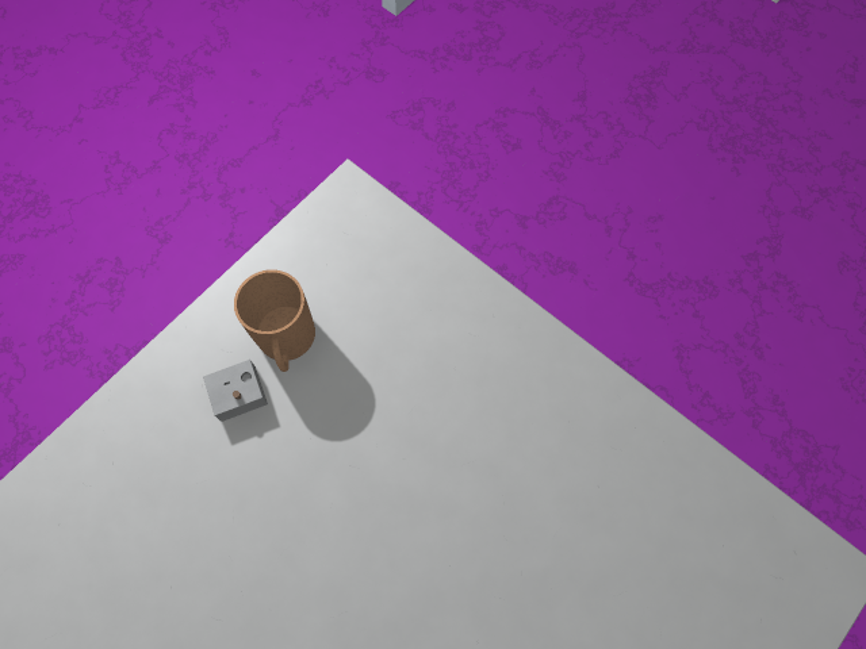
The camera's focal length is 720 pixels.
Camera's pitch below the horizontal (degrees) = 69
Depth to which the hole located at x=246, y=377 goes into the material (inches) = 0.3
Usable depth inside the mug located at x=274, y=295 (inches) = 4.7
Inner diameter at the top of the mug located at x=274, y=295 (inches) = 3.6
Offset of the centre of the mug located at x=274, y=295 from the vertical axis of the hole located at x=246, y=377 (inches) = 3.7
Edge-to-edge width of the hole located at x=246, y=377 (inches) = 0.6
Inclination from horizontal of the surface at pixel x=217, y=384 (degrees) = 1
